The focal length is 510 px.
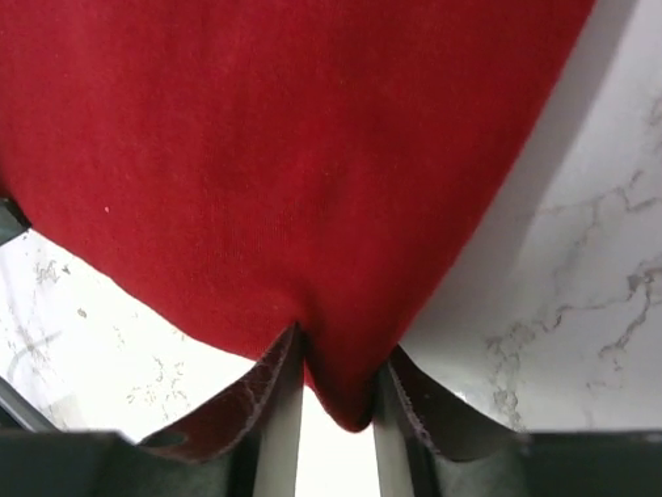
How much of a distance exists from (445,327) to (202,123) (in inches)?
3.35

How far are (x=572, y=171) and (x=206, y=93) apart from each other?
3.63 inches

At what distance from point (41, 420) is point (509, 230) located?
430 millimetres

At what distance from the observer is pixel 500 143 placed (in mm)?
106

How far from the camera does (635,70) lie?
0.092 meters

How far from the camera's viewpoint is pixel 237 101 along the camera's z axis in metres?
0.133

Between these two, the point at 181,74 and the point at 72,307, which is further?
the point at 72,307

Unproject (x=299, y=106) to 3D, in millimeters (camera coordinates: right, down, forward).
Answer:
(-7, -34, 124)

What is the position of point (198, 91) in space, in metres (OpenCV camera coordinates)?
(-0.035, -0.042, 0.139)

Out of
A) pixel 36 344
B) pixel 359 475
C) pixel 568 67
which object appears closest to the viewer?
pixel 568 67

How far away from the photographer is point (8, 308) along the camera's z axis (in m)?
0.365

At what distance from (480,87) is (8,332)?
402 mm

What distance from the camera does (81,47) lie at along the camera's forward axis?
6.19 inches

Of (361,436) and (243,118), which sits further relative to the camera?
(361,436)

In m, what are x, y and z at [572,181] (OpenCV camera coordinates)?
(0.050, -0.014, 0.105)

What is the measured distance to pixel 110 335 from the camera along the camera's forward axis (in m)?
0.270

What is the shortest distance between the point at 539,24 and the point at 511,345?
72mm

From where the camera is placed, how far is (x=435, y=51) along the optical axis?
0.103 metres

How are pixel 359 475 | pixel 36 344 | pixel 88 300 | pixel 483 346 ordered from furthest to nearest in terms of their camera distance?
1. pixel 36 344
2. pixel 88 300
3. pixel 359 475
4. pixel 483 346

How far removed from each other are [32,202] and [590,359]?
194 mm

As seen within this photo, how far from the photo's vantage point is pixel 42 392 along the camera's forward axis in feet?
1.250

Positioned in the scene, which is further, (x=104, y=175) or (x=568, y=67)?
(x=104, y=175)

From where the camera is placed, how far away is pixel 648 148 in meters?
0.095
